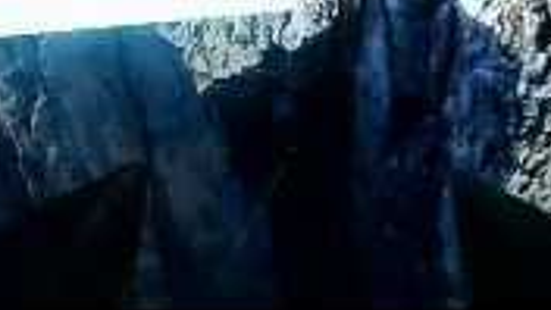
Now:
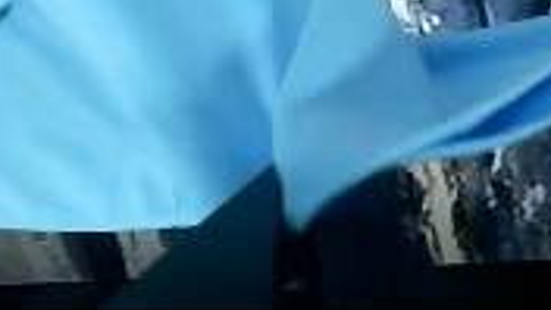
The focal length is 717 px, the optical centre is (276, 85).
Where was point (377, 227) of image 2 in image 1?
on the gripper
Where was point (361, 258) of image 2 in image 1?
on the gripper
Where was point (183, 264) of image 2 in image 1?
on the gripper
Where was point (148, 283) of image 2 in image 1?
on the gripper
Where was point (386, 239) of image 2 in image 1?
on the gripper
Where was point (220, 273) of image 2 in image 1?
on the gripper
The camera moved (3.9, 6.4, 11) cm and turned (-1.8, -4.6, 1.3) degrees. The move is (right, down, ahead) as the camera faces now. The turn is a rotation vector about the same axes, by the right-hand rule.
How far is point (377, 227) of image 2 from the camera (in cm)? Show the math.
In image 1: it moves with the camera, so can't triangulate
Depth ≈ 15.2 cm
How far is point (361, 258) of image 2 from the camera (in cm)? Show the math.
In image 1: it moves with the camera, so can't triangulate
Depth ≈ 13.5 cm
